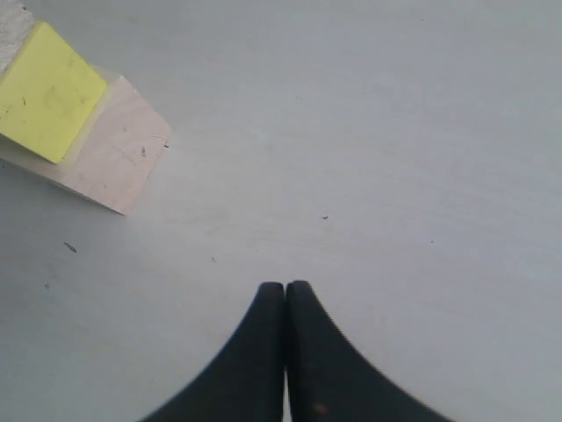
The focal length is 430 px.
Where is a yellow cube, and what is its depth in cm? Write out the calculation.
Position in the image: (48, 92)
Edge pixels: (15, 142), (74, 51)
Size in the image = sqrt((74 - 15)^2 + (142 - 51)^2) = 108 px
Physical size ≈ 6.0 cm
Distance = focal length * physical size / size in the image = 430 * 6.0 / 108 = 23.9 cm
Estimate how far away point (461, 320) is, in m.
0.27
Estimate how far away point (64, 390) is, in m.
0.30
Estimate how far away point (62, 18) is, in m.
0.41
